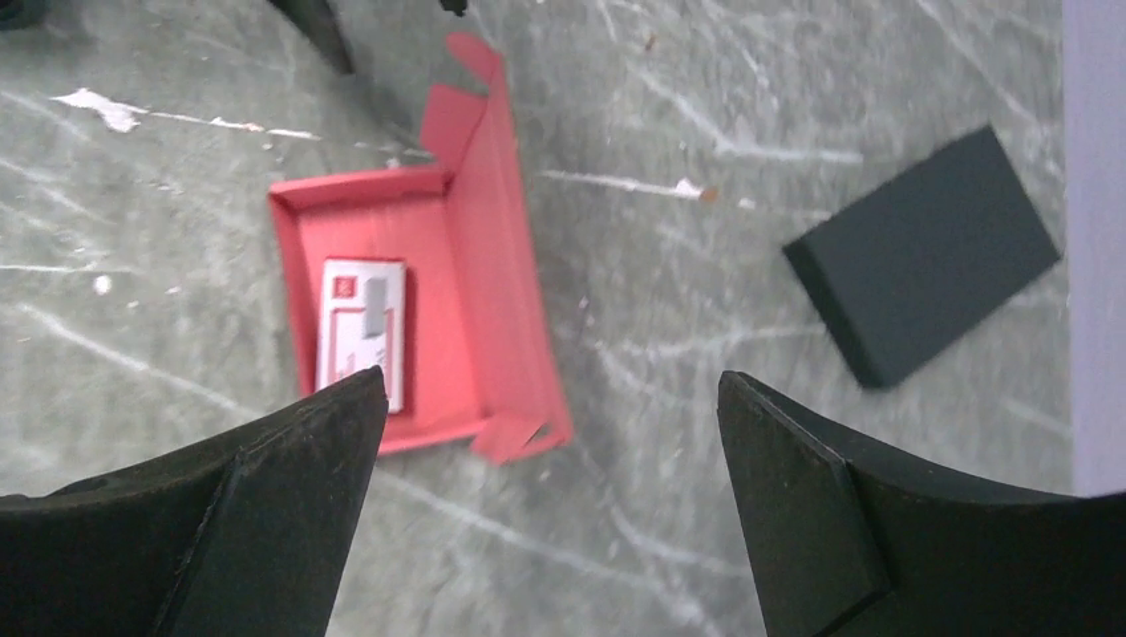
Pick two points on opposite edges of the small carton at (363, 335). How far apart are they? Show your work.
Physical size: about 3.8 cm
Endpoints: (318, 333), (403, 337)
Size in pixels = sqrt((403 - 318)^2 + (337 - 333)^2) = 85 px
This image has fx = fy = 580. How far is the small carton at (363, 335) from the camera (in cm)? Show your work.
Depth = focal length * physical size / size in pixels = 580 * 3.8 / 85 = 25.9 cm
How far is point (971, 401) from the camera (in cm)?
36.7
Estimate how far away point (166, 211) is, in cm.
27.1
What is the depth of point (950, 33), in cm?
39.2
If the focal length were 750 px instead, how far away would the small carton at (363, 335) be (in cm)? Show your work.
Depth = focal length * physical size / size in pixels = 750 * 3.8 / 85 = 33.5 cm
